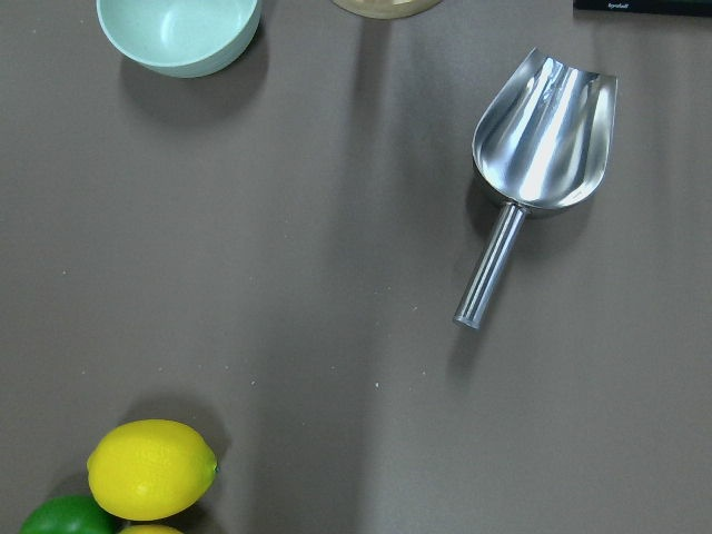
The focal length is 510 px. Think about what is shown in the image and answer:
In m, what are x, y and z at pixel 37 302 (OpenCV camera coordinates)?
(-0.271, 0.031, 0.435)

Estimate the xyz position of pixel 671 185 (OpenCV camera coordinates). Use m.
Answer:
(0.247, -0.063, 0.404)

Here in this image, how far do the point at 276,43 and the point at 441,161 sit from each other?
0.182 metres

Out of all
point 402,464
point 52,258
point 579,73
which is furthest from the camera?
point 52,258

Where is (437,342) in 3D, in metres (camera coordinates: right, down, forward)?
(0.063, 0.060, 0.401)

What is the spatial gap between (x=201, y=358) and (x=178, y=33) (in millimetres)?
287

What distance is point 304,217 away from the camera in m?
0.427

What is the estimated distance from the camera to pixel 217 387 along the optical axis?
41.0 cm

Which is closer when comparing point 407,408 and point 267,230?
point 407,408

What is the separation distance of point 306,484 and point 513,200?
10.30 inches

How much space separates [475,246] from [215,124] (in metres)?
0.246

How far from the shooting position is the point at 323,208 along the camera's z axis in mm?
427

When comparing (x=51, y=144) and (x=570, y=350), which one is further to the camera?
(x=51, y=144)

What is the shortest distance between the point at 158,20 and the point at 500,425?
0.447 meters

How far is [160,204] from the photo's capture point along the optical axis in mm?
440

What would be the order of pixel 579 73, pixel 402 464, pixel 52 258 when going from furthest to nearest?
pixel 52 258 → pixel 579 73 → pixel 402 464

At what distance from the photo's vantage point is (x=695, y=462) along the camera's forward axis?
0.370 metres

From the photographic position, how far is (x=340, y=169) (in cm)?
43.1

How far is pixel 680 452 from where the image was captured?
37.2cm

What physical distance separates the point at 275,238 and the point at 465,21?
248 mm

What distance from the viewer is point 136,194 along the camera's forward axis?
1.454 feet

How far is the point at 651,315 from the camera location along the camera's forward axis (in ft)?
1.278
